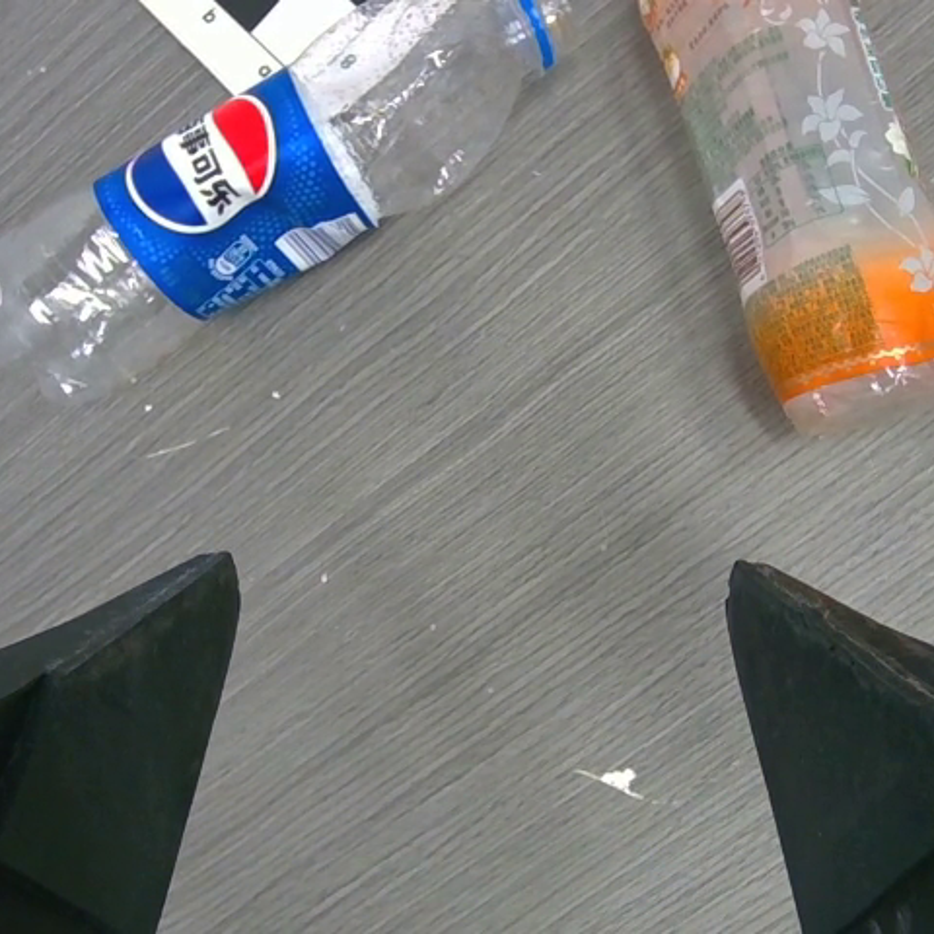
(1) Is the Pepsi bottle at (236, 193) inside a full-height crop that spans from the image's left edge to the gripper?
Solution: yes
(2) Relative to the gripper, which way, right or left in the camera view, is the Pepsi bottle at (236, 193)'s sideways misalignment?
Solution: left
(3) Would the NumPy slice img[:, img.shape[1] // 2:] include the orange-labelled bottle at (835, 236)?
Solution: yes
